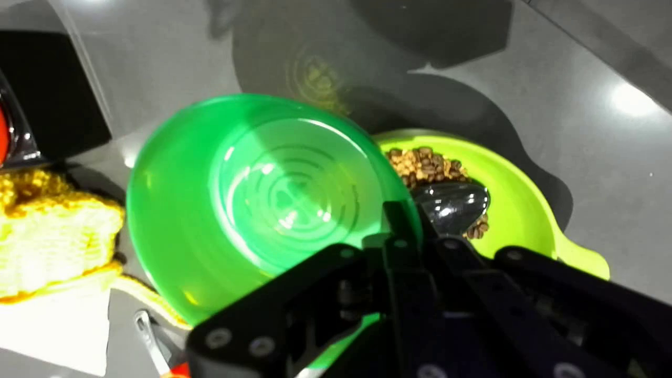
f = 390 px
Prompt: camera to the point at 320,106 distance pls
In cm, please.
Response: 32.2 cm

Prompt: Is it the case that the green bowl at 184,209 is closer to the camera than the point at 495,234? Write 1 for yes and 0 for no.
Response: 1

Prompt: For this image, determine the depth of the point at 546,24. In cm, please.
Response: 28.5 cm

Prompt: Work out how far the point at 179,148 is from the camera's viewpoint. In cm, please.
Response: 18.4 cm

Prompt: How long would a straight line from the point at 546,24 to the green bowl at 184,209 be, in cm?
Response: 28.2 cm

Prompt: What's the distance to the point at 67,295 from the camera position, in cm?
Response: 36.8 cm

